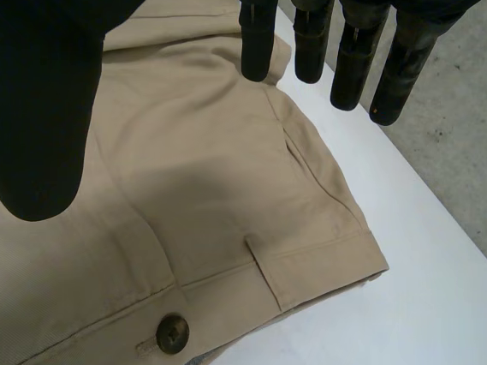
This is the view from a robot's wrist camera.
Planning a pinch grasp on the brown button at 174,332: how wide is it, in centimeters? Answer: That'd be about 2 centimeters.
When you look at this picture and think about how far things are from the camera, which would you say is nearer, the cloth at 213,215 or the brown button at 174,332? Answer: The brown button, it seems.
